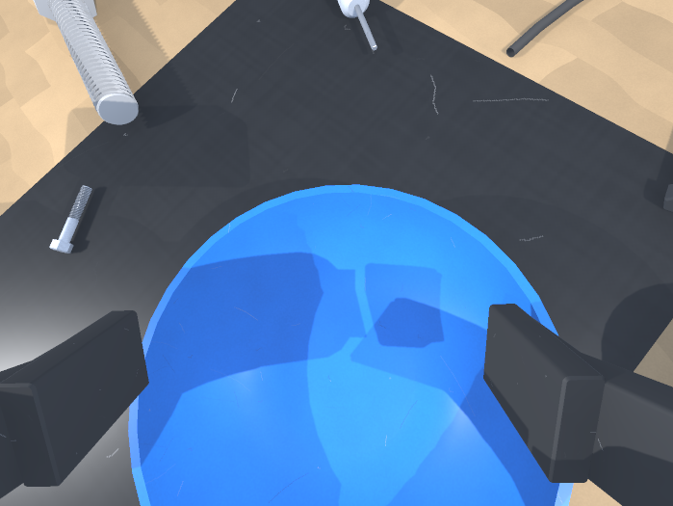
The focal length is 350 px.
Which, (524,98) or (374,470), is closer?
(374,470)

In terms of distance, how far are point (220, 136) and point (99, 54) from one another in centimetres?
7.9

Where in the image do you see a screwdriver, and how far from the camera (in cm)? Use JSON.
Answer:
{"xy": [355, 8], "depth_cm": 18.7}

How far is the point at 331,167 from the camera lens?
17.3 centimetres

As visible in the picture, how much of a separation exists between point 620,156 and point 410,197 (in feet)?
0.345

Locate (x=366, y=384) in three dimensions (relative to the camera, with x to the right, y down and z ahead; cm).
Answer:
(1.2, 5.1, 13.8)

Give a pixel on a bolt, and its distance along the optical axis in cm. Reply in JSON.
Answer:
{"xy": [71, 223], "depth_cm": 18.1}

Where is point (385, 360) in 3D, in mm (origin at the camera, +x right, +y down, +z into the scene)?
(19, 42, 140)

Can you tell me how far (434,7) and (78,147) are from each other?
8.44 inches

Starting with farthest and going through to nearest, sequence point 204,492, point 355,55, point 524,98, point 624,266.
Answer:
point 355,55 → point 524,98 → point 624,266 → point 204,492

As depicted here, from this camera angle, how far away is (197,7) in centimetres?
22.1

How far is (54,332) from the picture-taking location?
0.171m

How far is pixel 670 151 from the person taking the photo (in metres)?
0.150

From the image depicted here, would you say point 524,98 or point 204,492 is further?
point 524,98

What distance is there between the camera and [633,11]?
6.78 inches

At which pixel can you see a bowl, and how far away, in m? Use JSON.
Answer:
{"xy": [334, 365], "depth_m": 0.142}

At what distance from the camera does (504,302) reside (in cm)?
11.5

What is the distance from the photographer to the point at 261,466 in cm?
13.1

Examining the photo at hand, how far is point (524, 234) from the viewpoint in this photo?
149 mm

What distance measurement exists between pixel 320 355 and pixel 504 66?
163 mm
